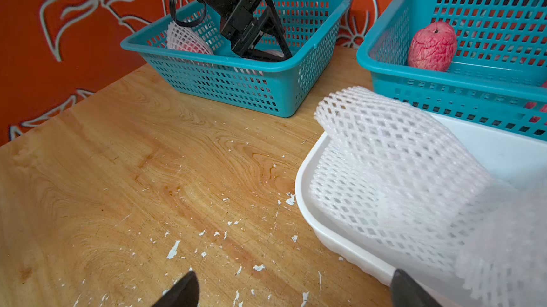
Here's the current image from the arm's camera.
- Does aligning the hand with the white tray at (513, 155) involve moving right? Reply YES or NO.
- YES
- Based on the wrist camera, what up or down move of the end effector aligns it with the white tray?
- 0.4 centimeters up
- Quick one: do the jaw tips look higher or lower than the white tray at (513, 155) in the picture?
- lower
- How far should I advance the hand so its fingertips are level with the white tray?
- 11.7 centimeters
